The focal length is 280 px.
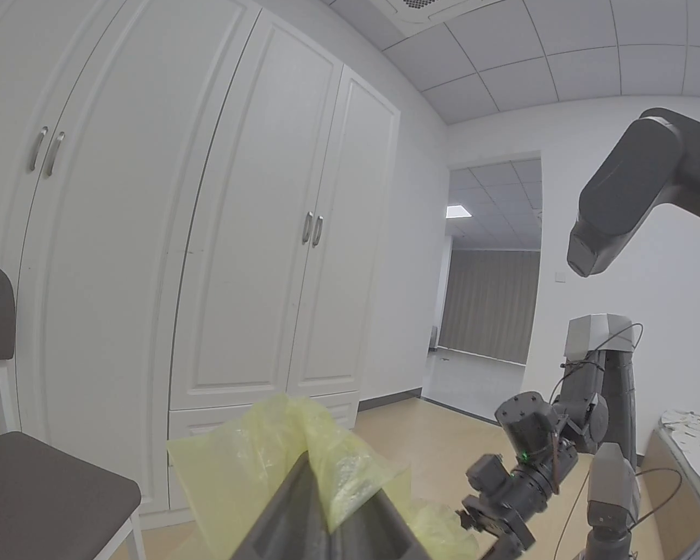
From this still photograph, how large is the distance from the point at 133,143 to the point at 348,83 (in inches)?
34.07

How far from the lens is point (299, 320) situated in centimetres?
94.8

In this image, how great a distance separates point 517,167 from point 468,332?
9.663 feet

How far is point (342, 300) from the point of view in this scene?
109.0cm

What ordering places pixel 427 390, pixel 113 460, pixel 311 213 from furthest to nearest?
pixel 427 390, pixel 311 213, pixel 113 460

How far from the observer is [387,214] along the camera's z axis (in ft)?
4.103

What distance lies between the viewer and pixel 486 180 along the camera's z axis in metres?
3.823

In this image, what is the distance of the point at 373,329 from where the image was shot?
2.116 metres

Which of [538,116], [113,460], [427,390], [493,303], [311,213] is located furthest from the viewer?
[493,303]

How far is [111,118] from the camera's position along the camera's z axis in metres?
0.498

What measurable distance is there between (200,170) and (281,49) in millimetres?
557

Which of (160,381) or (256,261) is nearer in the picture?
(160,381)

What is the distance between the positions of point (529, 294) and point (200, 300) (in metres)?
5.373

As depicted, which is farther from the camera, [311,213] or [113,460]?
[311,213]

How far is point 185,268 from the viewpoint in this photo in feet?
2.191

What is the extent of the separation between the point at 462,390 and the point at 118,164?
358.1 centimetres

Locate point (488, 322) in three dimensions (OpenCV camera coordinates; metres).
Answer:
(2.528, 0.740, 4.841)

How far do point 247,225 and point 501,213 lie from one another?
16.612 ft

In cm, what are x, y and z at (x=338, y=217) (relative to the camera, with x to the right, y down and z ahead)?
(-4.3, -23.5, 105.3)

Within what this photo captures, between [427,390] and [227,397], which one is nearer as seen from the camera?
[227,397]

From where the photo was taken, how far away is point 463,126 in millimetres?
2792

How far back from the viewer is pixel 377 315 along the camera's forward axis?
84.09 inches

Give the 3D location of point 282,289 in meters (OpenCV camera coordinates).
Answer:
(-0.217, 0.028, 0.894)
